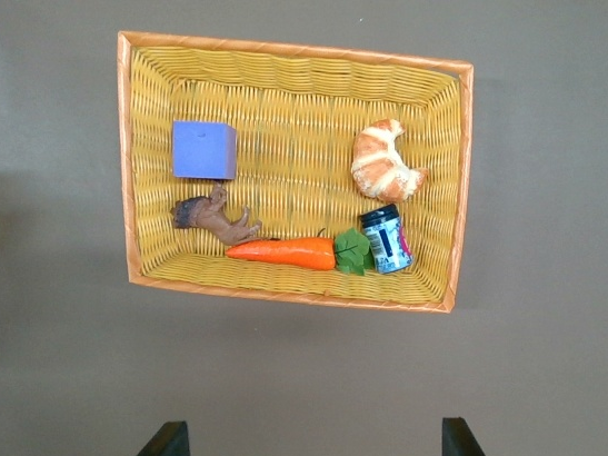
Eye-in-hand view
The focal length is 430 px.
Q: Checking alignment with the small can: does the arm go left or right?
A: right
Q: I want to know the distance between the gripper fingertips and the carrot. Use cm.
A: 37.9
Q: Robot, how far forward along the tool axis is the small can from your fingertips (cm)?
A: 36.5
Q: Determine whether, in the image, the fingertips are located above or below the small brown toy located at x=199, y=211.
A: below
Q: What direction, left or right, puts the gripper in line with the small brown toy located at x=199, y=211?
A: left
